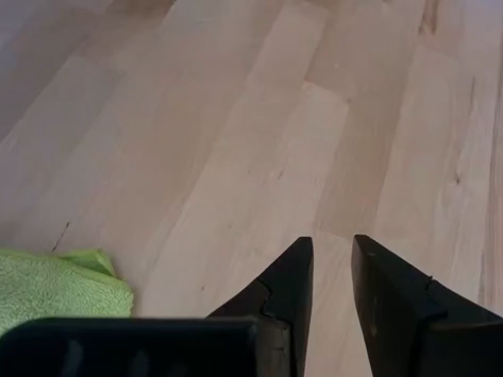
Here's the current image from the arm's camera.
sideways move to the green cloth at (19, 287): left: 6.6 in
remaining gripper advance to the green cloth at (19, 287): 2.5 in
